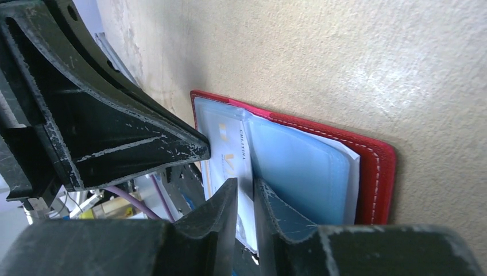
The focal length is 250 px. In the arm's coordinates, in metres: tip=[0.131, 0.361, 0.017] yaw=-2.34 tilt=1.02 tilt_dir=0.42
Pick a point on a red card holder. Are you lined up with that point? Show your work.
Red card holder: at (376, 152)
Spot straight below the gripper: (247, 184)
Error right in the picture ≈ 0.064 m
Error up in the picture ≈ 0.051 m
Picture right, in the arm's axes = (cos(yaw), sin(yaw)) = (cos(-2.34), sin(-2.34)) = (-0.696, -0.718)
Picture up, in the arm's axes = (-sin(yaw), cos(yaw)) = (0.718, -0.696)
Move = error right · picture right + error up · picture up = 0.064 · (-0.696, -0.718) + 0.051 · (0.718, -0.696) = (-0.008, -0.081) m
New position = tip + move = (0.131, 0.361) + (-0.008, -0.081) = (0.123, 0.280) m
Length of the move = √((-0.008)² + (-0.081)²) = 0.081 m
Lined up (within 0.02 m)? 0.081 ≥ 0.02, so no
